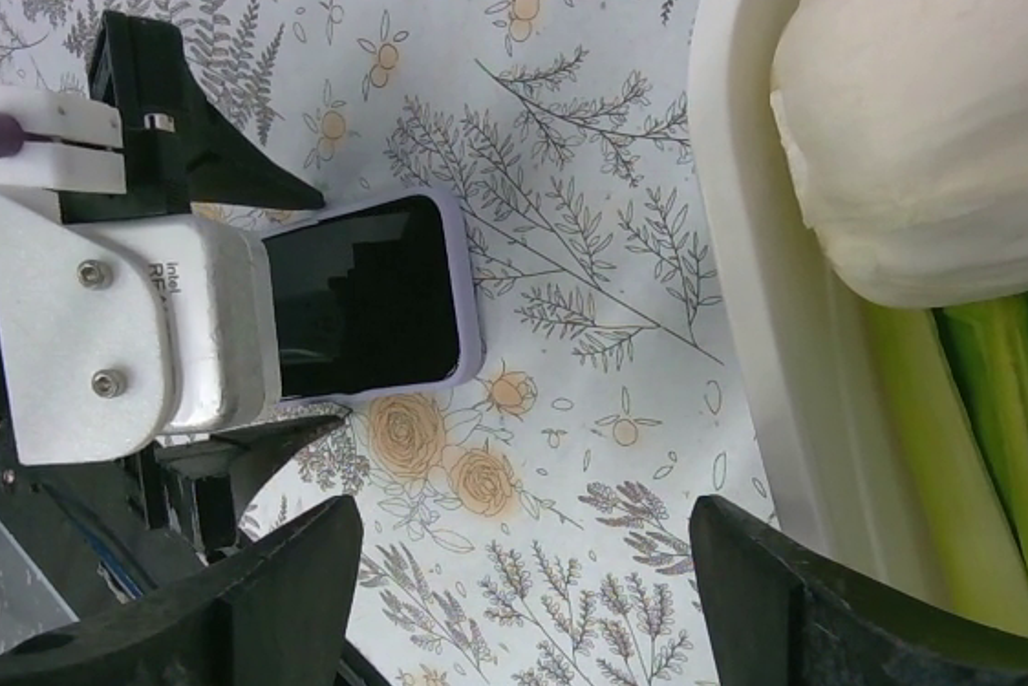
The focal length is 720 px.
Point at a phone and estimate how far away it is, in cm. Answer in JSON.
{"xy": [375, 297], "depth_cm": 28.0}
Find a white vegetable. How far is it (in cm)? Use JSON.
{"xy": [961, 125], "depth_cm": 11.1}
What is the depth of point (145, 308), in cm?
12.8
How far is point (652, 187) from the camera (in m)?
0.232
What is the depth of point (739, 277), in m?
0.145
